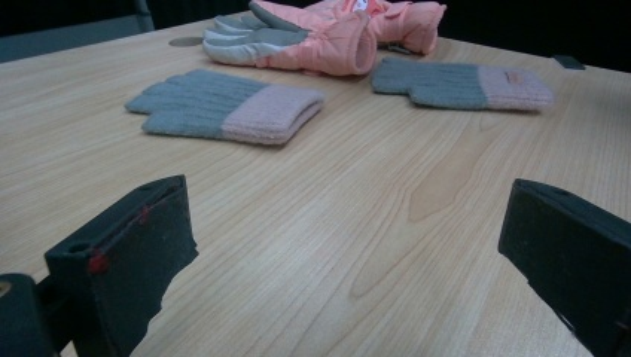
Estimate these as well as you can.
**Question:** The spot at pixel (543,66) or the knit glove at (223,107): which one is nearer the camera?
A) the knit glove at (223,107)
B) the spot at pixel (543,66)
**Answer:** A

**Question:** The spot at pixel (572,161) or the spot at pixel (514,283): which one is nearer the camera?
A) the spot at pixel (572,161)
B) the spot at pixel (514,283)
**Answer:** B

**Question:** The spot at pixel (494,249) or the spot at pixel (148,206): which one is nearer the camera?
A) the spot at pixel (148,206)
B) the spot at pixel (494,249)
**Answer:** A

**Question:** Say the depth of the spot at pixel (429,198).
A) 19.3 cm
B) 50.8 cm
C) 31.3 cm
**Answer:** A

**Question:** need distance the knit glove at (223,107) to the spot at pixel (429,198)
A) 16.9 cm
B) 2.1 cm
C) 8.5 cm
D) 4.2 cm
**Answer:** A

